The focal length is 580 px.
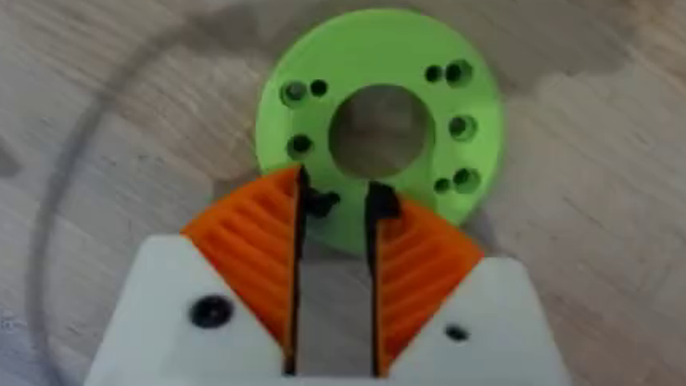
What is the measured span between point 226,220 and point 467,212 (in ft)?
0.317

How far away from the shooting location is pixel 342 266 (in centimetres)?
23.3

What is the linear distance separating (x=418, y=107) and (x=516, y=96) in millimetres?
38

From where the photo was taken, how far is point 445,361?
0.415 ft

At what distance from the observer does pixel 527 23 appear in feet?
0.706

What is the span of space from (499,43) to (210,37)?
107mm

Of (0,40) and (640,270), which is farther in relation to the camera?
(640,270)

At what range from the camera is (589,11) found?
0.708 feet

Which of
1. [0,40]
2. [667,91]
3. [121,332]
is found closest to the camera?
[121,332]

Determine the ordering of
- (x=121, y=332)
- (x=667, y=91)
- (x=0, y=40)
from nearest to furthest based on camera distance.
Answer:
(x=121, y=332) < (x=0, y=40) < (x=667, y=91)

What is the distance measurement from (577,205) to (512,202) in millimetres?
26

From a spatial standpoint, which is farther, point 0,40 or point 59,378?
point 59,378

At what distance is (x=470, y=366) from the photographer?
12.5 cm

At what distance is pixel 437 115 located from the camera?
20.3 cm

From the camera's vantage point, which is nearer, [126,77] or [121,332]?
[121,332]

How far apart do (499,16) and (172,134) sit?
0.425 ft

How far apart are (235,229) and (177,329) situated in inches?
1.76

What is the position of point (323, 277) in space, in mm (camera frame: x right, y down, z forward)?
(-8, 33, 233)

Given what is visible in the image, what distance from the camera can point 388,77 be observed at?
7.81 inches

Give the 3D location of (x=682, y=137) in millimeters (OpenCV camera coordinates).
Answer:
(132, -22, 229)

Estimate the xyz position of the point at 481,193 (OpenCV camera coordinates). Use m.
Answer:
(0.052, 0.000, 0.219)

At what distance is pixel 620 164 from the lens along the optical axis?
0.230 m

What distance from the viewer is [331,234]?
210mm
